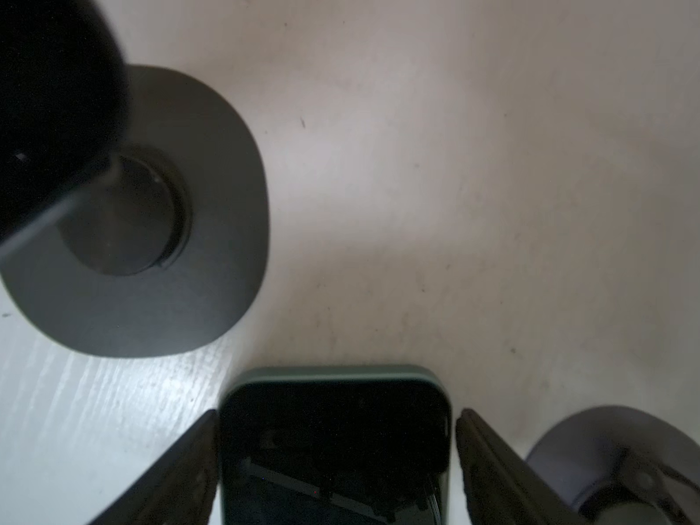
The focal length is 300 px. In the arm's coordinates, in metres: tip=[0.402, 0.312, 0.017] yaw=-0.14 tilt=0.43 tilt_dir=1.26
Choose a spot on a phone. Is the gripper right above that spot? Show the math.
Phone: at (335, 440)
Where the gripper would land: (337, 429)
Error right in the picture ≈ -0.001 m
Error up in the picture ≈ -0.002 m
Picture right, in the arm's axes = (cos(yaw), sin(yaw)) = (cos(-0.14), sin(-0.14)) = (0.990, -0.140)
Picture up, in the arm's axes = (-sin(yaw), cos(yaw)) = (0.140, 0.990)
Move = error right * picture right + error up * picture up = -0.001 * (0.990, -0.140) + (-0.002) * (0.140, 0.990) = (-0.001, -0.002) m
New position = tip + move = (0.402, 0.312) + (-0.001, -0.002) = (0.401, 0.310) m
Length of the move = sqrt((-0.001)^2 + (-0.002)^2) = 0.002 m
Lined up (within 0.02 m)? 0.002 < 0.02, so yes
